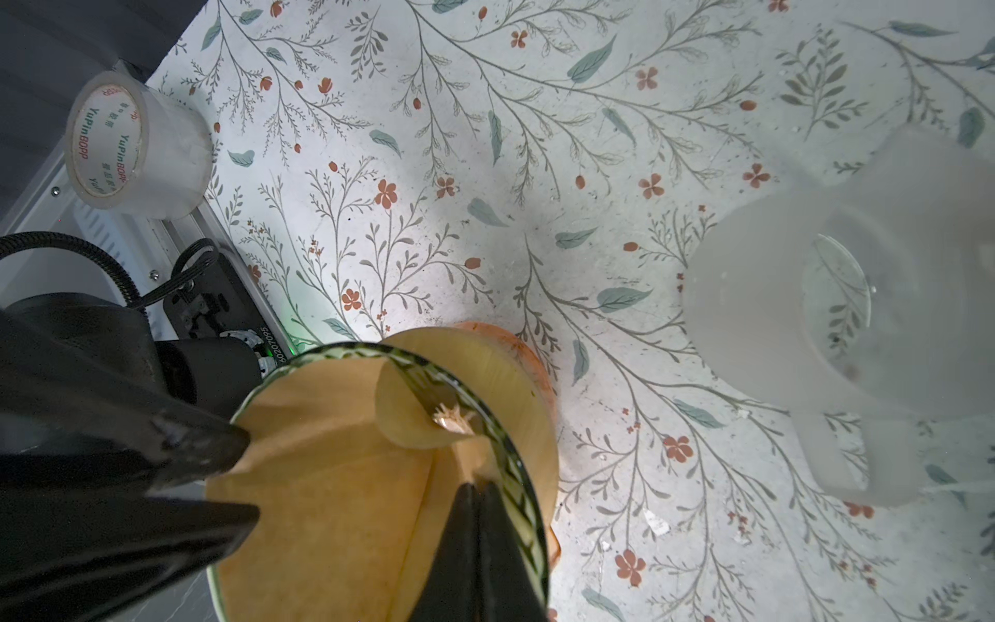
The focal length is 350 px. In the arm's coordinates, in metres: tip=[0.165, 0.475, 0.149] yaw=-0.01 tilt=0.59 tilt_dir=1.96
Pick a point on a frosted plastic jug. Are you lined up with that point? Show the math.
Frosted plastic jug: pixel (841, 292)
Going straight down, the gripper lands at: (530, 400)
Error right in the picture ≈ 0.169 m
Error up in the picture ≈ 0.061 m
Picture right, in the arm's axes = (cos(yaw), sin(yaw)) = (cos(-0.01), sin(-0.01)) = (1.000, -0.010)
Picture up, in the arm's axes = (-sin(yaw), cos(yaw)) = (0.010, 1.000)
Move = error right × picture right + error up × picture up = 0.169 × (1.000, -0.010) + 0.061 × (0.010, 1.000) = (0.170, 0.059) m
Goal = tip + move = (0.165, 0.475) + (0.170, 0.059) = (0.335, 0.534) m
Length of the move = √(0.170² + 0.059²) = 0.180 m
Lined up (within 0.02 m)? 0.180 ≥ 0.02, so no
